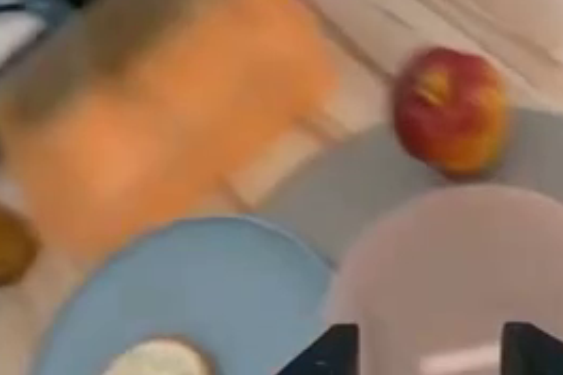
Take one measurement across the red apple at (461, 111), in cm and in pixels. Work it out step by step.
Real span ≈ 6.9 cm
Edge pixels: (393, 111), (506, 111)
Span in the image = 506 - 393 = 113 px
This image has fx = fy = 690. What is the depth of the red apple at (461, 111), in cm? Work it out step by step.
Depth = focal length × real span / span in the image = 690 × 6.9 / 113 = 42.1 cm
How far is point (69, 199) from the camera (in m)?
0.570
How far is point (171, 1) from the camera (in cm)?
60.4
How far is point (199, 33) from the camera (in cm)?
61.2
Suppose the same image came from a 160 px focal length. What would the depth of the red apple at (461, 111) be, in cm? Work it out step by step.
Depth = focal length × real span / span in the image = 160 × 6.9 / 113 = 9.8 cm
